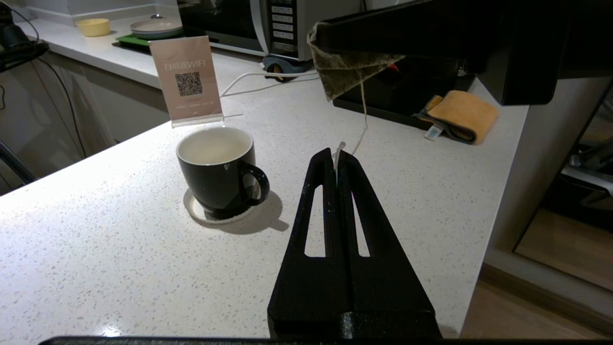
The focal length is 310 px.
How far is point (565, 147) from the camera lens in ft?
2.864

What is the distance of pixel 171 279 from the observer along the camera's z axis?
33.8cm

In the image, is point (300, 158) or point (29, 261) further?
point (300, 158)

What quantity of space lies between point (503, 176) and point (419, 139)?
0.150 meters

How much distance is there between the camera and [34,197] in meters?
0.441

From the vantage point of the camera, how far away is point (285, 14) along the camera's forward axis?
766 mm

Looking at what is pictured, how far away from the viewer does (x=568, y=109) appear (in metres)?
0.826

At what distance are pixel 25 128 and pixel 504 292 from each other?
2.153 metres

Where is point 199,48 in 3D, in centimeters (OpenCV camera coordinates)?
(-19.2, -23.0, 54.8)

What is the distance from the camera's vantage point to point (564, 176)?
1470mm

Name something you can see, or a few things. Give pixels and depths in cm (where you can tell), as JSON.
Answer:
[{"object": "white saucer", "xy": [197, 213], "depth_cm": 41.6}, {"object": "cup", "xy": [215, 177], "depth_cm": 35.2}, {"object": "WiFi sign", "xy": [187, 79], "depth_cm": 57.3}, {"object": "tea bag", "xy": [342, 71]}, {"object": "orange cloth", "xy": [462, 115], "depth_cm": 57.0}]

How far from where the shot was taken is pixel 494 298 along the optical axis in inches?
49.76

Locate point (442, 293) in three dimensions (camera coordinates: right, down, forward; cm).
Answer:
(14.3, 12.2, 32.5)

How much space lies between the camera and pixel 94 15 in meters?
1.348

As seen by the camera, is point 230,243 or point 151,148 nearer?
point 230,243

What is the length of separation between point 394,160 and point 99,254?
1.426ft

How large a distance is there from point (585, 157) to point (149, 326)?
1.993 m

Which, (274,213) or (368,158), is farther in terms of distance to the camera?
(368,158)
